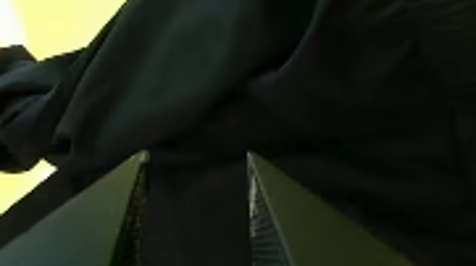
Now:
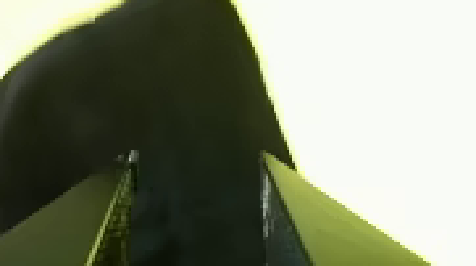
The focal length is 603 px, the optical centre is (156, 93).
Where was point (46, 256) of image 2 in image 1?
on the gripper
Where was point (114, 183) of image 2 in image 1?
on the gripper
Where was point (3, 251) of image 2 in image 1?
on the gripper
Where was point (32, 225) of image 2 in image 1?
on the gripper
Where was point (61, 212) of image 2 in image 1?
on the gripper
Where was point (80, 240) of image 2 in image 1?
on the gripper
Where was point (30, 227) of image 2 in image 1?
on the gripper
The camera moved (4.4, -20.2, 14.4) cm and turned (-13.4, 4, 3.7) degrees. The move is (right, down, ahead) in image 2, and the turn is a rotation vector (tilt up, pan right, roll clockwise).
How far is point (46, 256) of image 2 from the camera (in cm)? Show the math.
Match in image 1: it moves with the camera, so can't triangulate
Depth by eye ≈ 11.2 cm
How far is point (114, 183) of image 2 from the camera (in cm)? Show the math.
Match in image 1: it moves with the camera, so can't triangulate
Depth by eye ≈ 14.8 cm
